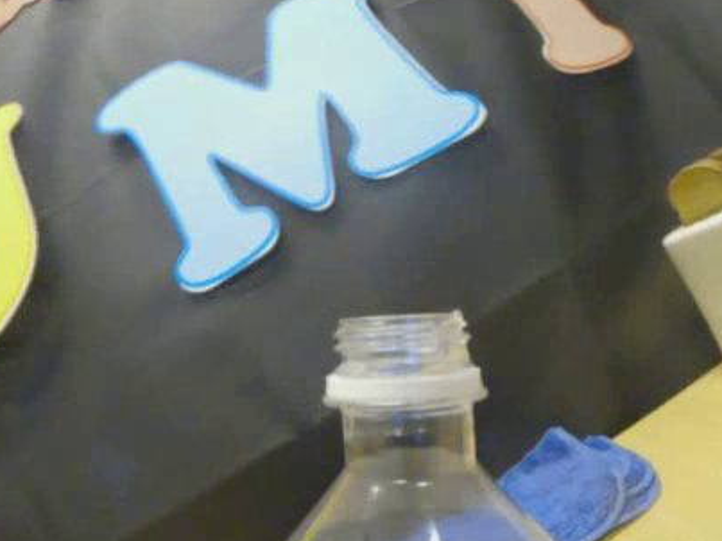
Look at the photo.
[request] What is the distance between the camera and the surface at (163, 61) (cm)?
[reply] 65.4
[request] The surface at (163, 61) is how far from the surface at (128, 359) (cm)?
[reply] 41.4
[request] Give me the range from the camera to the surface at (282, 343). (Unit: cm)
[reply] 58.0
